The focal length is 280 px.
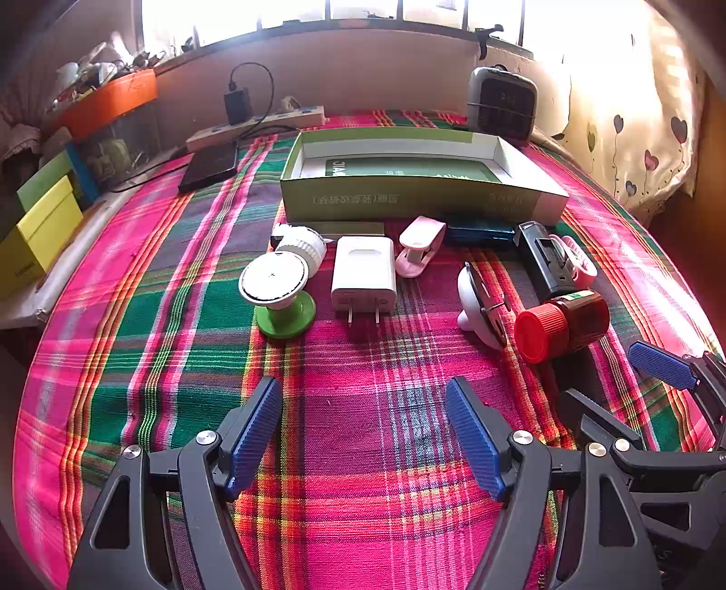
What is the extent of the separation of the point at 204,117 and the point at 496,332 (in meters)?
0.659

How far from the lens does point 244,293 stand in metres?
0.120

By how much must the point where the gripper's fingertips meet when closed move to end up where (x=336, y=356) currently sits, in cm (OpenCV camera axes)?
(-1.3, -1.1, 0.4)

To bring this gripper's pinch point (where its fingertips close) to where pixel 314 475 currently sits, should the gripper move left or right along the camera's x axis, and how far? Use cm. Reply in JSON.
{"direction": "left", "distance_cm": 2.0}

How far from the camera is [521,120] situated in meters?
0.324

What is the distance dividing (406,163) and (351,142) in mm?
68

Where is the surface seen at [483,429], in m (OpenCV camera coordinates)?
(0.038, 0.038, 0.077)

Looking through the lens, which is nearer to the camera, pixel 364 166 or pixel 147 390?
pixel 147 390

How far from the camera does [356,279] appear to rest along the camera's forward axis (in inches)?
5.49

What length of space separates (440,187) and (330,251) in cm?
9.1

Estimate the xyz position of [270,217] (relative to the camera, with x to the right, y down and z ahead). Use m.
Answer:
(-0.075, -0.074, 0.212)

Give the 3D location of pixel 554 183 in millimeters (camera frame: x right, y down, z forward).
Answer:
(180, -117, 197)

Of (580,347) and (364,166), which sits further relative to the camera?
(364,166)

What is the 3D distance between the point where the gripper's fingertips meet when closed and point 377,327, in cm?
3.0

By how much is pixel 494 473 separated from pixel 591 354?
4.90 inches

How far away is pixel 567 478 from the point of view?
0.054m

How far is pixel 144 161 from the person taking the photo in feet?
1.284

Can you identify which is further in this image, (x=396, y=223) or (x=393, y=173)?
(x=393, y=173)

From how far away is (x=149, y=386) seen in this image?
0.116 m

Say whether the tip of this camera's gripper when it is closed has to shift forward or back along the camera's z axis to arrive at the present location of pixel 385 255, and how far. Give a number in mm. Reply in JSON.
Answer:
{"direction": "forward", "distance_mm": 19}

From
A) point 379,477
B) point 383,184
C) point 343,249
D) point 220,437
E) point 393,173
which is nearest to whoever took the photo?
point 220,437

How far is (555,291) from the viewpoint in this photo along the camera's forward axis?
139 mm

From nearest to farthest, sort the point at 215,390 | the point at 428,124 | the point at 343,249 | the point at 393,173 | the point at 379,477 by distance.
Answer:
1. the point at 379,477
2. the point at 215,390
3. the point at 343,249
4. the point at 393,173
5. the point at 428,124

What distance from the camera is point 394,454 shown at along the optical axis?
10.5 cm

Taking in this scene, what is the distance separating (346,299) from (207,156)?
349 mm

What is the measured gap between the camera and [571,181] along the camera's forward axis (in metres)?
0.302

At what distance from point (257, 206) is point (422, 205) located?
14.3 cm
